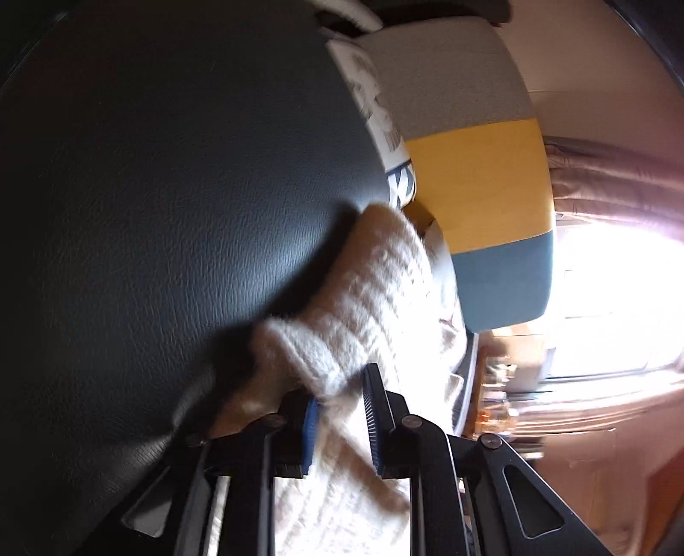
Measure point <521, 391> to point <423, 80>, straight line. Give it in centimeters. 182.9
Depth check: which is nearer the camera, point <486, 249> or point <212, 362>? point <212, 362>
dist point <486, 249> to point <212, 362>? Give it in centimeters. 84.8
